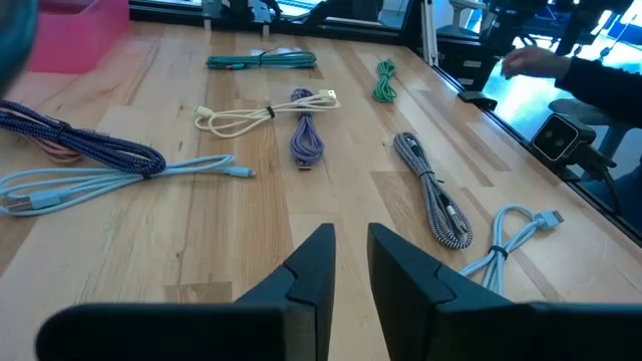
### side-to-side offset of the pink bin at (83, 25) from fingertips
29.4 centimetres left, roughly.

### Along the gripper's pointing direction, would the pink bin lie beyond a 49 centimetres advance? Reply YES or NO.
NO.

